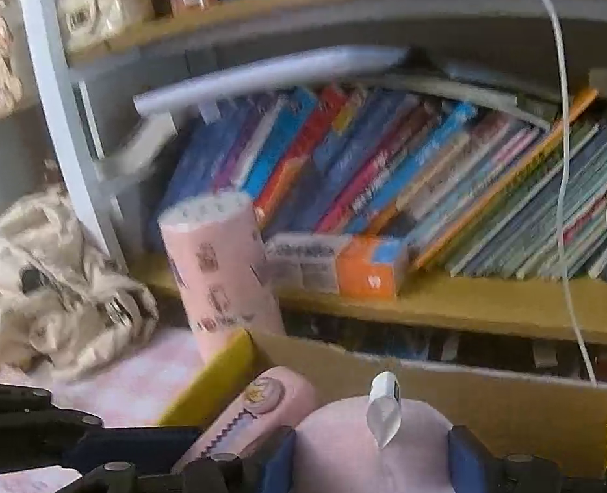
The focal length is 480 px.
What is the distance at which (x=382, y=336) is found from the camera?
0.473m

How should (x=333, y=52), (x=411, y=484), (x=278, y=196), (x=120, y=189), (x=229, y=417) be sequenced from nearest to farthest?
(x=411, y=484) → (x=229, y=417) → (x=333, y=52) → (x=278, y=196) → (x=120, y=189)

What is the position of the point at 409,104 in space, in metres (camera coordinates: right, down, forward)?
(0.093, -0.132, 0.426)

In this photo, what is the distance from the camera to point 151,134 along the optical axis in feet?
1.668

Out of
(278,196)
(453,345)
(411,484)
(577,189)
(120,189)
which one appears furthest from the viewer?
(120,189)

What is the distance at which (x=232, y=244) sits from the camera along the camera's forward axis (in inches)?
15.48

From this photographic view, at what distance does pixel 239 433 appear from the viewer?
0.167m

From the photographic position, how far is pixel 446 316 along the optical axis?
1.390ft

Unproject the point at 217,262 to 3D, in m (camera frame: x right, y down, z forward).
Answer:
(-0.070, 0.012, 0.390)

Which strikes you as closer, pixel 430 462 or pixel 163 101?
pixel 430 462

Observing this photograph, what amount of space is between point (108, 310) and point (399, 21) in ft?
1.470

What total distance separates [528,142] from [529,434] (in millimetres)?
263

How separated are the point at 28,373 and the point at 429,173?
527 mm

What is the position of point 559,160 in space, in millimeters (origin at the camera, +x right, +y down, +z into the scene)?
(221, -83, 382)

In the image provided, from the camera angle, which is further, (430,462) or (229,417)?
(229,417)

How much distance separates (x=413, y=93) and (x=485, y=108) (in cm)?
6.6

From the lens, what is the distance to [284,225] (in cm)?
53.9

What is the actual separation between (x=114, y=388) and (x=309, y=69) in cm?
37.0

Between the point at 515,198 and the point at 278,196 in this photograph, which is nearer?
the point at 515,198

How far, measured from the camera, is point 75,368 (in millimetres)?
503

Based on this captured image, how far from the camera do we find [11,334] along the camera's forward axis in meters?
0.490

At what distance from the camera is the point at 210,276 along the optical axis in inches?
15.54

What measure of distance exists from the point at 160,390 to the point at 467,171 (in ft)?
1.205
